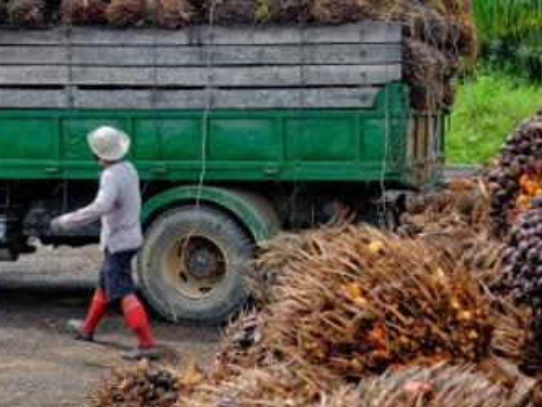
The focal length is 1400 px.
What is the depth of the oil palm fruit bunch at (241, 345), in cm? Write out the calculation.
Endpoints: (260, 311), (226, 379)
True span: about 24.6 cm
Span in pixels = sqrt((260 - 226)^2 + (379 - 311)^2) = 76 px
Depth = focal length * true span / span in pixels = 1400 * 24.6 / 76 = 453.2 cm
